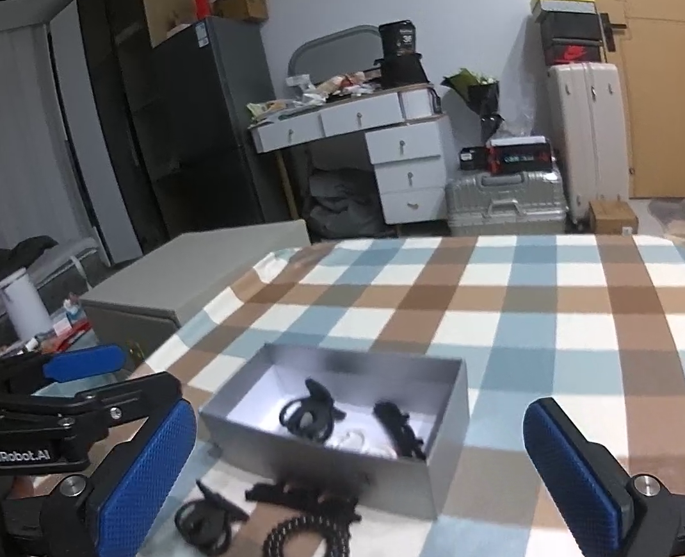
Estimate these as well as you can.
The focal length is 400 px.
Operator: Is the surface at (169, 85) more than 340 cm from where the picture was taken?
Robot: no
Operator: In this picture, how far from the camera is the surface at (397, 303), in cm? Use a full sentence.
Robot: The surface at (397, 303) is at a depth of 49 cm.
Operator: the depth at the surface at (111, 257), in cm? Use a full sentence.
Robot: The camera's distance to the surface at (111, 257) comes out to 299 cm.
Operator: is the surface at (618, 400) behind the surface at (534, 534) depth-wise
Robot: yes
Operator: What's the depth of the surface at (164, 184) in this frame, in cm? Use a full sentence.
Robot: Looking through the camera, the surface at (164, 184) is about 243 cm away.
